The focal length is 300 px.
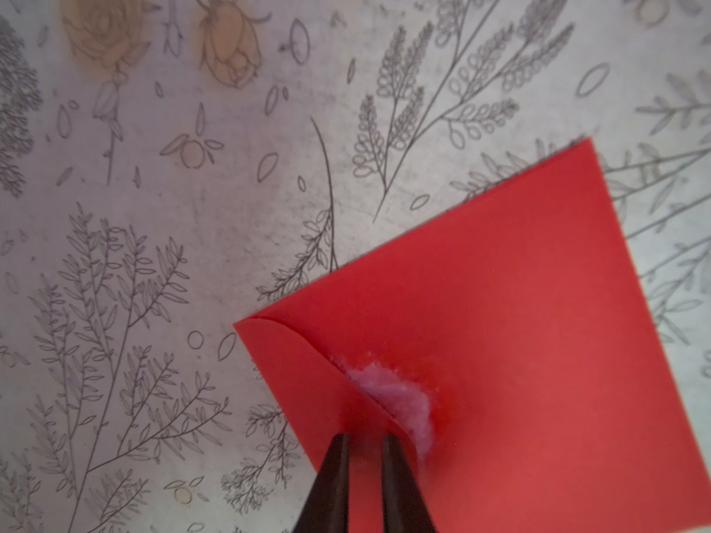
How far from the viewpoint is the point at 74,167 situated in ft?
0.32

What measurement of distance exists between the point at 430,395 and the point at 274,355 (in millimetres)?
48

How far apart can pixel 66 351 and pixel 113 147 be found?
0.07 m

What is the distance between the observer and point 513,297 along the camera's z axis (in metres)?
0.07

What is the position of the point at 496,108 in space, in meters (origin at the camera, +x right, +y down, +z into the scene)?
(0.033, -0.035, 0.069)

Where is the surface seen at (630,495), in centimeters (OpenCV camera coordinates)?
(7.6, 5.9, 7.5)

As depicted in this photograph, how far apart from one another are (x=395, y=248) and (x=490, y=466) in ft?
0.21

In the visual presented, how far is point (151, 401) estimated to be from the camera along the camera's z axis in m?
0.11

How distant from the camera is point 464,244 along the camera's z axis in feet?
0.25

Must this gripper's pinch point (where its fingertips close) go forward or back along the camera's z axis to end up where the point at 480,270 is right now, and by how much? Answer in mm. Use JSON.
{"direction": "back", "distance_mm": 18}

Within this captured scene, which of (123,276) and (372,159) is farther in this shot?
(123,276)

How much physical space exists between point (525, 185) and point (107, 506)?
0.18 m

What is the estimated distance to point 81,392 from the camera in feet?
0.37

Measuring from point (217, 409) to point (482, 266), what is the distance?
9.4 centimetres

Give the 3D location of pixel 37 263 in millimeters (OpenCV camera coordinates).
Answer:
(-106, -1, 107)

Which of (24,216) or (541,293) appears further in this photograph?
(24,216)

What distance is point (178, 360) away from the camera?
0.10 metres

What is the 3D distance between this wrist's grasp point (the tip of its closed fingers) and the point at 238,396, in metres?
0.05

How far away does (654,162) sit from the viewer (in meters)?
0.06

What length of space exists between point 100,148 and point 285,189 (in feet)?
0.19

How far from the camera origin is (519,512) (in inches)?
3.22

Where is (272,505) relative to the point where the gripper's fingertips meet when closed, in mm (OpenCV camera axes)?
(-34, 24, 9)

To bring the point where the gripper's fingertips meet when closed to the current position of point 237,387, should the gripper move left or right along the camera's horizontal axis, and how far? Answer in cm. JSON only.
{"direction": "left", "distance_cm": 4.4}

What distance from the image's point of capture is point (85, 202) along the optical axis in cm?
9.8

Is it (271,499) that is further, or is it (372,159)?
(271,499)
